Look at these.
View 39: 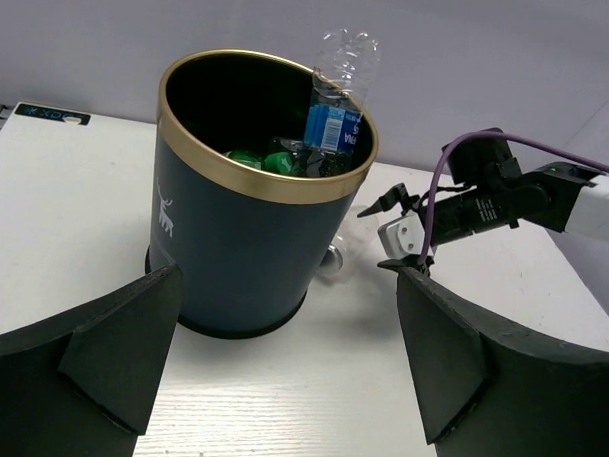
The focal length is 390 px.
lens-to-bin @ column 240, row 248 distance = 14.7 inches
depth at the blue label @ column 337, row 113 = 15.8 inches
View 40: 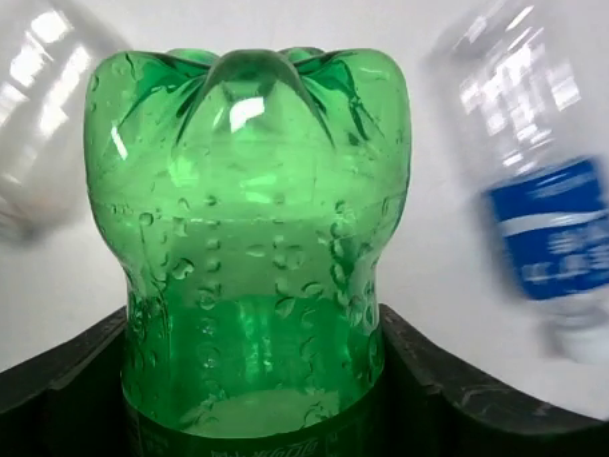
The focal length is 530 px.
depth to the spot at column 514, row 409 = 2.9 inches
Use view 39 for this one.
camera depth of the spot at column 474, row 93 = 31.3 inches
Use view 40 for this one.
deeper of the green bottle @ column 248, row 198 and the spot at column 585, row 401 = The spot at column 585, row 401
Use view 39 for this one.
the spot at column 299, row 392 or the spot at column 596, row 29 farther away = The spot at column 596, row 29
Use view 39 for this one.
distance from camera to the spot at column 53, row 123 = 25.7 inches
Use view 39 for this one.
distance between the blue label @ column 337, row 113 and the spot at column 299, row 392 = 12.9 inches
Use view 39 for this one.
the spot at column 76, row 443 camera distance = 3.2 inches
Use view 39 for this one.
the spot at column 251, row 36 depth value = 25.4 inches
